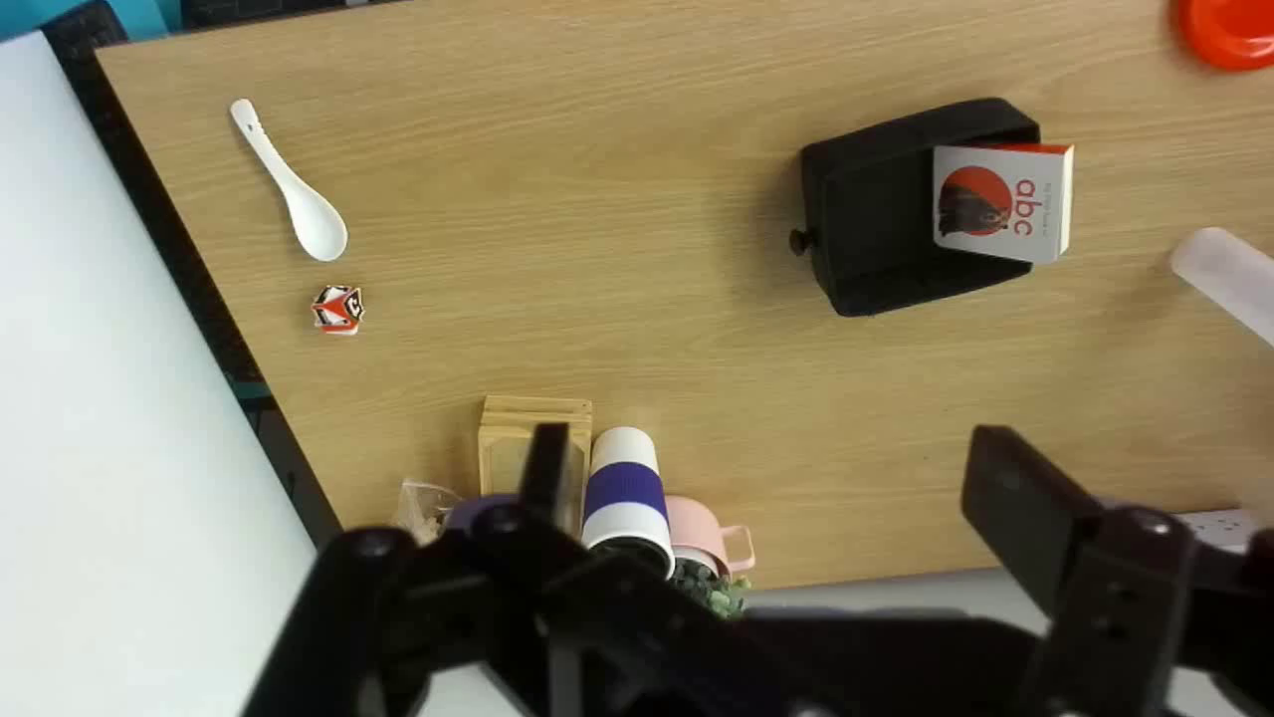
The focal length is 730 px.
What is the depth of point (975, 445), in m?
0.159
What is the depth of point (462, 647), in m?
0.115
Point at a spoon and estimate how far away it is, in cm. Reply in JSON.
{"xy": [320, 230], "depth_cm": 64.7}
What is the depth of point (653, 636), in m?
0.083
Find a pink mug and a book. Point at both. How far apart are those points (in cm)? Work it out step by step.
Pink mug: pixel (697, 531), depth ≈ 83.3 cm
Book: pixel (1001, 182), depth ≈ 57.8 cm
Gap across the image ≈ 40.1 cm
Depth gap = 83.3 − 57.8 = 25.5 cm
Straight-line distance = √(gap across the image² + depth gap²) = √(40.1² + 25.5²) = 47.5 cm
